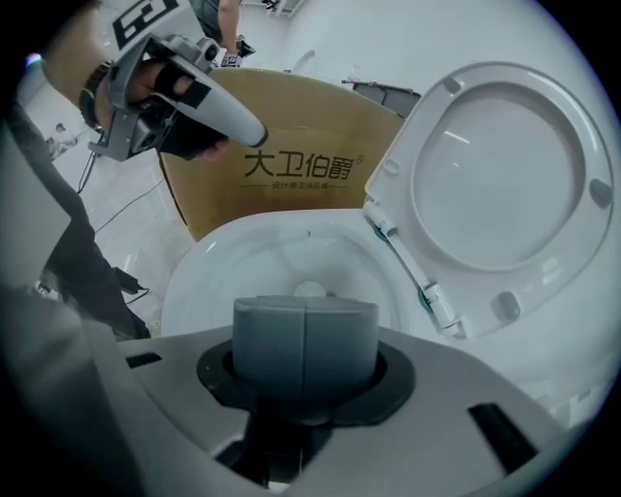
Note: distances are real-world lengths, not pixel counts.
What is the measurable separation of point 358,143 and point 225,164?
1.287ft

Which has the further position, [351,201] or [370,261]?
[351,201]

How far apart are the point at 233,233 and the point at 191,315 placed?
14.3cm

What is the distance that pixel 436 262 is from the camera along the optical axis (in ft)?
0.656

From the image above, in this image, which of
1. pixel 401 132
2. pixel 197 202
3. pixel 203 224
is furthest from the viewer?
pixel 203 224

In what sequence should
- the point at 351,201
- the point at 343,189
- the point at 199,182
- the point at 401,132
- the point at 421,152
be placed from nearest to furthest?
1. the point at 421,152
2. the point at 401,132
3. the point at 199,182
4. the point at 343,189
5. the point at 351,201

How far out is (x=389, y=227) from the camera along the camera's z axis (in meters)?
0.273

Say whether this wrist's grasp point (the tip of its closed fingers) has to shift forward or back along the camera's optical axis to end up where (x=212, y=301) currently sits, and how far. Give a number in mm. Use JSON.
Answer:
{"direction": "forward", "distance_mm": 93}

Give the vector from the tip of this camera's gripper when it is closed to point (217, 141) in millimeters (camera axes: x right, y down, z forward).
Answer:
(-88, -161, 9)

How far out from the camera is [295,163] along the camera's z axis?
1.281ft

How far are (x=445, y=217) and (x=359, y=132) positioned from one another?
354mm

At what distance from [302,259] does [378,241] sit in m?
0.176

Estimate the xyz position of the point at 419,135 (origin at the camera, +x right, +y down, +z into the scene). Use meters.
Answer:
(0.190, -0.196, 0.184)

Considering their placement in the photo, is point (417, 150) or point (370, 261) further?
point (370, 261)

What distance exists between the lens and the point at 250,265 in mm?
280

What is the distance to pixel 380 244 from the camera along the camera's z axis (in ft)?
0.966

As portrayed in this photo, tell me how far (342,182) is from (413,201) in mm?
325

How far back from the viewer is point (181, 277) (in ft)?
0.544

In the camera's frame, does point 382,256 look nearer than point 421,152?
No

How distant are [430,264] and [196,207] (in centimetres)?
59.5

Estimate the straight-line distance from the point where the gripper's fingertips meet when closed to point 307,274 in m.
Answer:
0.245

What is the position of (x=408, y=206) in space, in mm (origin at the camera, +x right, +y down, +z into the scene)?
(178, -74, 233)

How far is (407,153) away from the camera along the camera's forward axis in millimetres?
214

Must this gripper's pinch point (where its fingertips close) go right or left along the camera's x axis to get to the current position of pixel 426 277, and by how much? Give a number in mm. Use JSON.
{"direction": "right", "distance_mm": 214}

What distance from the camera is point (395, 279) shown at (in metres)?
0.251

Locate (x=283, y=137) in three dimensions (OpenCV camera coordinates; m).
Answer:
(-0.069, -0.281, 0.322)

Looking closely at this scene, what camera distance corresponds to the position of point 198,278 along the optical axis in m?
0.183
